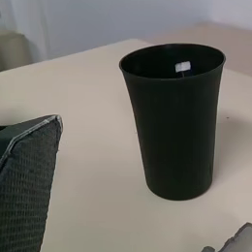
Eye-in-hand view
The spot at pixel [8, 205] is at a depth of 7.1 cm.
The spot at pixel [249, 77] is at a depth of 53.7 cm.
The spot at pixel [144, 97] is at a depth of 27.7 cm.
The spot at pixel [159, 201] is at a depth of 32.5 cm.
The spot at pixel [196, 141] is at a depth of 29.5 cm.
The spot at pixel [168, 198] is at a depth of 32.3 cm.
